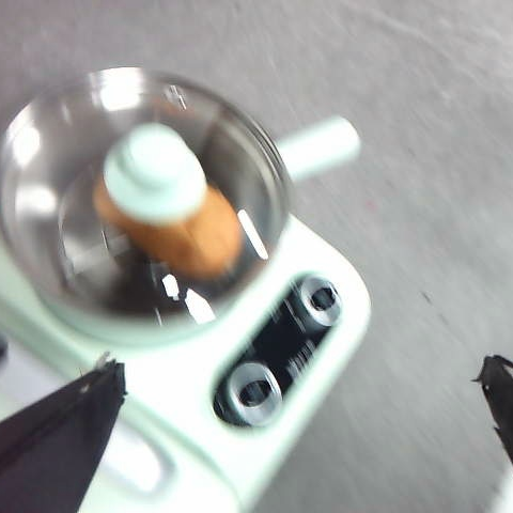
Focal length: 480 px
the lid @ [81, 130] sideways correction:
12.7 cm left
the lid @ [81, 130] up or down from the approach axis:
up
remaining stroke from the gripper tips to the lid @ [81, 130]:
17.8 cm
